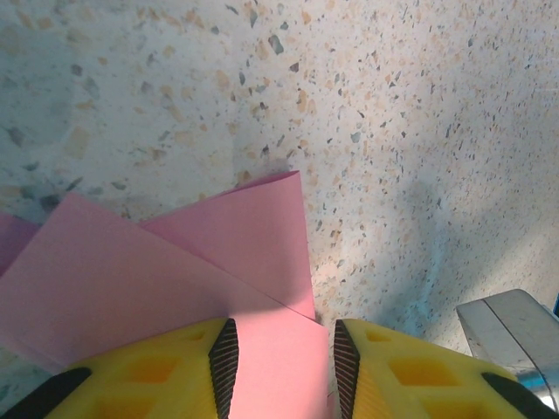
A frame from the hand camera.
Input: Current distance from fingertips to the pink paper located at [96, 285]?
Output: 49 mm
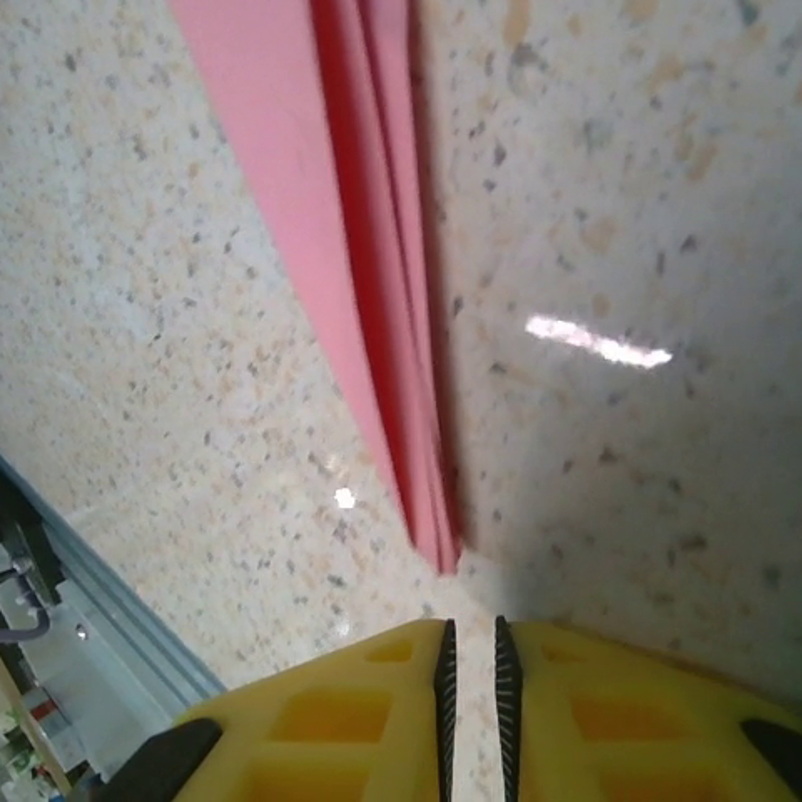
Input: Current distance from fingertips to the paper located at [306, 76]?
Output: 79 mm
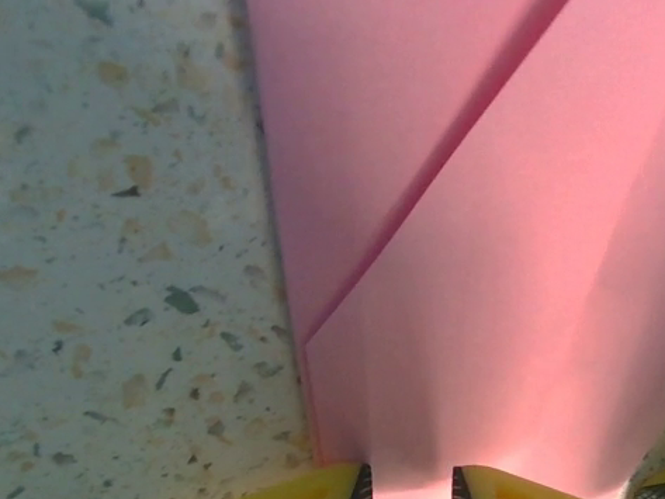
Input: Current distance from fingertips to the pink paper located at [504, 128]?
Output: 62 mm
